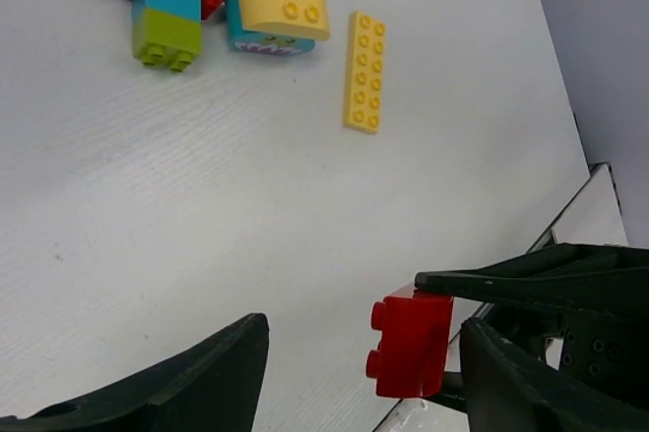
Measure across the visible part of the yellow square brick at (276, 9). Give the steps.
Real span ≈ 5.5 cm
Endpoints: (240, 9), (325, 9)
Span in the image = 325 − 240 = 85 px
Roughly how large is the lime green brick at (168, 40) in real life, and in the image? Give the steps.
Real span ≈ 3.9 cm
Endpoints: (133, 34), (201, 47)
Span in the image = √((201 − 133)² + (47 − 34)²) = 69 px
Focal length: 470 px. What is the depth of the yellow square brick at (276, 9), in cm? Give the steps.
Depth = focal length × real span ÷ span in the image = 470 × 5.5 ÷ 85 = 30.4 cm
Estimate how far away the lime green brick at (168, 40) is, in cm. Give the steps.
Depth = focal length × real span ÷ span in the image = 470 × 3.9 ÷ 69 = 26.6 cm
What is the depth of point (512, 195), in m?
0.543
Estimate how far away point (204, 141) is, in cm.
31.3
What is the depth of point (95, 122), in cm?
27.0
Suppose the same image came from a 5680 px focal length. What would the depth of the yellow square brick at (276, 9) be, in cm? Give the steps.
Depth = focal length × real span ÷ span in the image = 5680 × 5.5 ÷ 85 = 367.5 cm
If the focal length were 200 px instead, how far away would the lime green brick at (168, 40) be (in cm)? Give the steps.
Depth = focal length × real span ÷ span in the image = 200 × 3.9 ÷ 69 = 11.3 cm
